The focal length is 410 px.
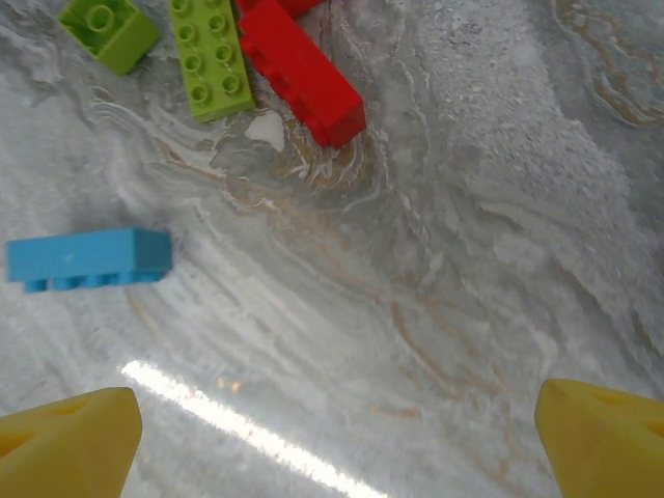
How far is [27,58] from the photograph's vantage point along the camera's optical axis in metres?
0.223

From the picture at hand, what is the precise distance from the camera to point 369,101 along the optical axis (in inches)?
7.75

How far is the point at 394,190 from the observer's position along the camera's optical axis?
0.632 feet

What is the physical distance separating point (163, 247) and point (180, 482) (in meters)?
0.116

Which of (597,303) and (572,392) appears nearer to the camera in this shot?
(572,392)

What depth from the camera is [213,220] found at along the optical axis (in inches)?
8.01

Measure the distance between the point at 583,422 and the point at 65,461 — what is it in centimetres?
9.5

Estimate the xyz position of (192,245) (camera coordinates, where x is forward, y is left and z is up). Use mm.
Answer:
(204, 71, 2)

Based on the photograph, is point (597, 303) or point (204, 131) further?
point (204, 131)

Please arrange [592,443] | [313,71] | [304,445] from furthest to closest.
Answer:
[304,445]
[313,71]
[592,443]

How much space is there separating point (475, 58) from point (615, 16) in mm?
64

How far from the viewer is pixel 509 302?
18.3 centimetres

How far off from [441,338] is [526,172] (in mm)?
86

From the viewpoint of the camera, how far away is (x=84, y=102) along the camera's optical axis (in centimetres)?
21.7

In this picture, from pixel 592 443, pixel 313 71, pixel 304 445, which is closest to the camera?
pixel 592 443

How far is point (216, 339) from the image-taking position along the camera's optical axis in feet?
0.654

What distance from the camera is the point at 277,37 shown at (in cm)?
17.1

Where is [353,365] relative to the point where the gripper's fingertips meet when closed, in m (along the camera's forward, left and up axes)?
(0.097, -0.008, -0.019)

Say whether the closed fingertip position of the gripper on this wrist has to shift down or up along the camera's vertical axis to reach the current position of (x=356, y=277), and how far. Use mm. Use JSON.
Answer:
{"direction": "up", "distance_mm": 22}

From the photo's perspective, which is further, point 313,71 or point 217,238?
point 217,238

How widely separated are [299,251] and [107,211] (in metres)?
0.105

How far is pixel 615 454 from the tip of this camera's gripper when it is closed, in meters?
0.053

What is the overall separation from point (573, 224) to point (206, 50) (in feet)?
0.632

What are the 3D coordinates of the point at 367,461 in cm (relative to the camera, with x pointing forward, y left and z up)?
(18.6, -1.6, -9.8)

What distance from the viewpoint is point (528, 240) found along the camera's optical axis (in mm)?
183

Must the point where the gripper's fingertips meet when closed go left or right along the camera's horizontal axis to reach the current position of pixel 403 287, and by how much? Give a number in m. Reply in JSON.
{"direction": "right", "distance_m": 0.031}

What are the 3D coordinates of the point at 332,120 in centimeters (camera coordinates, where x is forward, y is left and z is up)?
(16.6, 0.0, 5.3)
